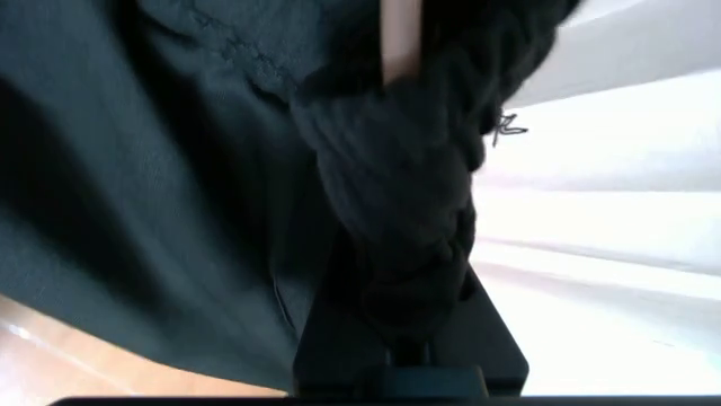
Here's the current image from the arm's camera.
**What depth would a depth sensor at the camera report for the point at (515, 156)?
a: 42.2 in
b: 26.0 in**
b

**The point at (96, 377) and the point at (669, 162): which of them is farther from the lens?
a: the point at (96, 377)
b: the point at (669, 162)**
a

**Estimate the distance that separates the point at (704, 261) and the point at (687, 156).
a: 9.0 in
b: 5.0 in**
a

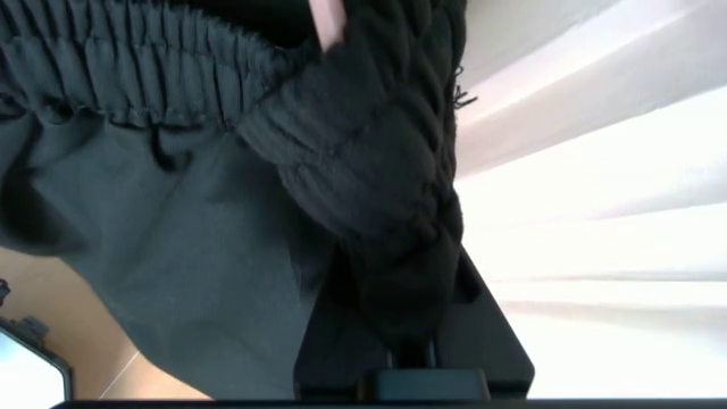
**What depth would a depth sensor at the camera report for the point at (662, 217)?
a: 11.5 in
b: 22.4 in
c: 3.1 in
d: 5.9 in**
b

**The point at (563, 67) and the point at (545, 150): which of them is farther from the lens?
a: the point at (545, 150)
b: the point at (563, 67)**
a

**Estimate the distance that separates the point at (559, 356) and the point at (33, 359).
a: 49.0 in
b: 69.5 in**
a

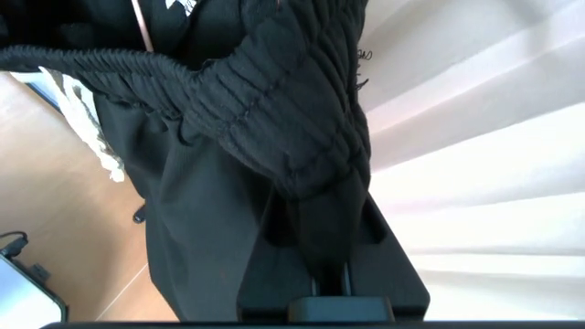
**What depth would a depth sensor at the camera report for the point at (518, 252)?
a: 28.2 in
b: 20.0 in**
a

**The point at (501, 229) and the point at (134, 242): which of them is farther from the lens?
a: the point at (501, 229)
b: the point at (134, 242)**
b

**Estimate the distance that separates the point at (429, 17) and the point at (134, 242).
a: 67.6 in
b: 42.3 in**
b

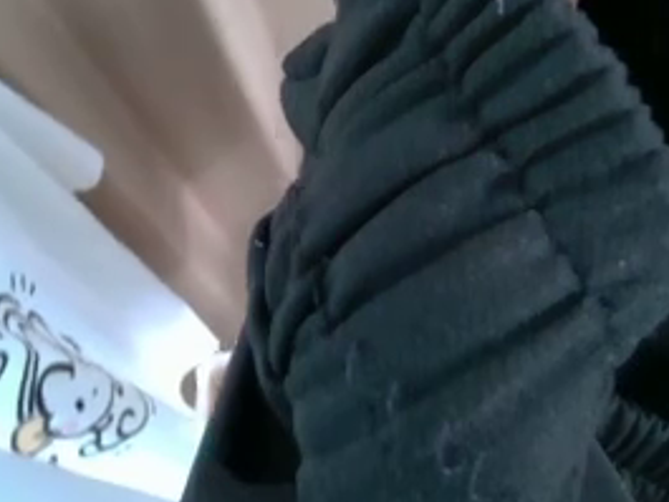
**What depth would a depth sensor at the camera report for the point at (122, 29)?
a: 19.6 in
b: 32.0 in**
b

**The point at (69, 253) and the point at (185, 225): which of them is farther from the lens?
a: the point at (185, 225)
b: the point at (69, 253)**
a

**Estimate the distance that separates the point at (69, 253) and the point at (76, 18).
a: 9.3 in
b: 5.5 in**
a

